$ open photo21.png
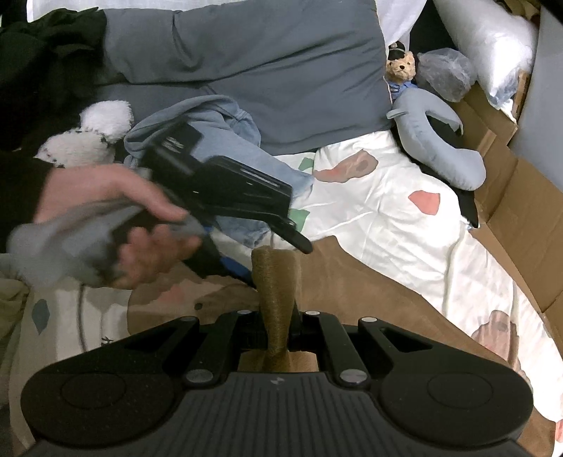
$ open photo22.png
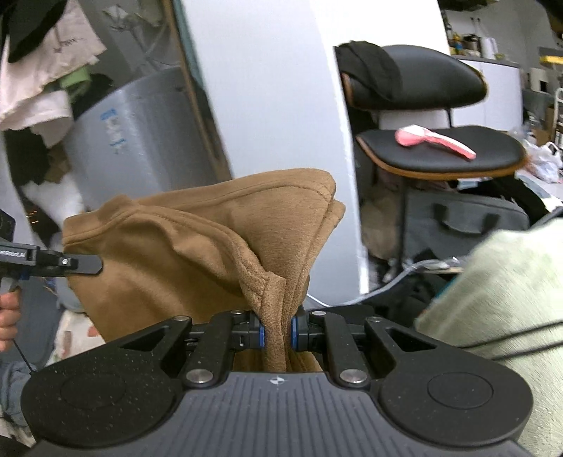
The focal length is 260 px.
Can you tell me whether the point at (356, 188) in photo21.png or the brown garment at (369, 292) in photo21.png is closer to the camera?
That's the brown garment at (369, 292) in photo21.png.
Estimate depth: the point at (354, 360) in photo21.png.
Estimated at 6.1 cm.
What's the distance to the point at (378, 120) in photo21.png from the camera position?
It's 54.4 cm away.
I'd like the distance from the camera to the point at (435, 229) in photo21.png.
43.3 cm.
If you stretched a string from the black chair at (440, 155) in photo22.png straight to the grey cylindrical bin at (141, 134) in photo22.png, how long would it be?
80.4 cm or so.
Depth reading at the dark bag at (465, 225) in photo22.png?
That's 57.9 cm.
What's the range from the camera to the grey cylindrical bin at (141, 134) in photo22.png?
It's about 64.3 cm away.
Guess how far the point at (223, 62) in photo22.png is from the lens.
It's 38.4 cm away.
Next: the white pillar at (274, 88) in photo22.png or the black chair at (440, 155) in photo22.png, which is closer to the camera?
The white pillar is closer.
